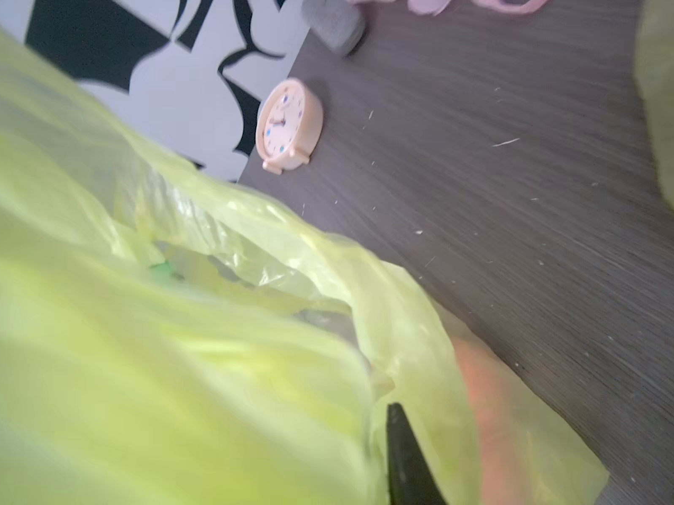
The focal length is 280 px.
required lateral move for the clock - Left
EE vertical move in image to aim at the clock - Up
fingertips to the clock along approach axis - 414 mm
